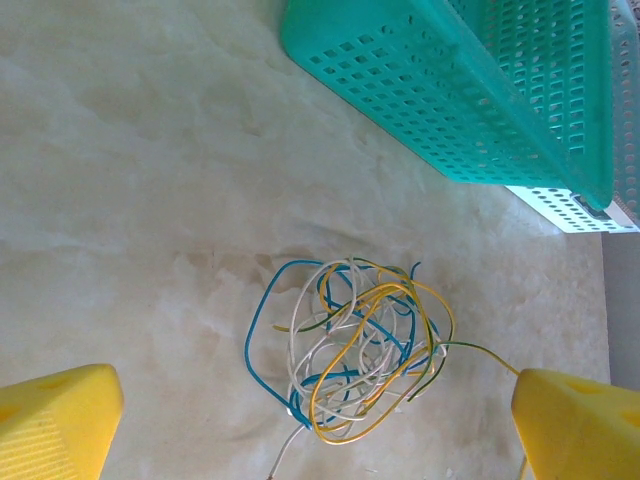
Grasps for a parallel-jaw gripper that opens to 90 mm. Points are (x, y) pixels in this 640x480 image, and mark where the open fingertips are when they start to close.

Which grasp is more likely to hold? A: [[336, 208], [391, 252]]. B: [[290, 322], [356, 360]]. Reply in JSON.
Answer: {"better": "B", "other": "misses"}

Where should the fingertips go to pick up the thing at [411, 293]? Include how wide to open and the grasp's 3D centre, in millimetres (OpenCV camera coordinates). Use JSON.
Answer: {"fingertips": [[313, 453], [382, 319]], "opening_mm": 90, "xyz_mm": [23, 82, 233]}

